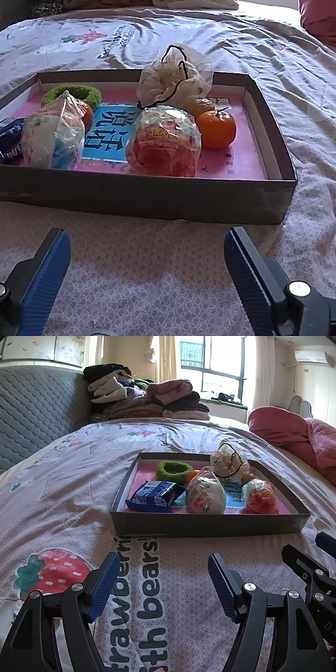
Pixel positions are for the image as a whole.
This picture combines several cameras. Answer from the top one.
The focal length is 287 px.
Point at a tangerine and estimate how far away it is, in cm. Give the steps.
Location: (216, 128)
Opposite edges: (214, 110), (221, 150)
Span in the image = sqrt((221 - 214)^2 + (150 - 110)^2) = 41 px
Real span ≈ 3.7 cm
Distance from the camera = focal length * real span / span in the image = 287 * 3.7 / 41 = 25.9 cm
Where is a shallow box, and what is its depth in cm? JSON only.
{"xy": [115, 196], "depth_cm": 18.9}
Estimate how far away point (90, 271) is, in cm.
15.7
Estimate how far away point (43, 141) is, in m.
0.196
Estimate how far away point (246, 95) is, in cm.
34.2
